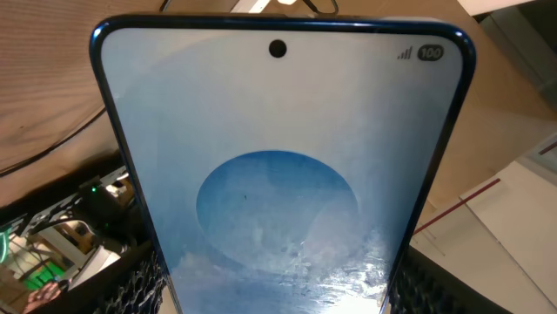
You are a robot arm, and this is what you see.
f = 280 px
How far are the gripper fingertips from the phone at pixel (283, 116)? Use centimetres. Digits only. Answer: 5.1
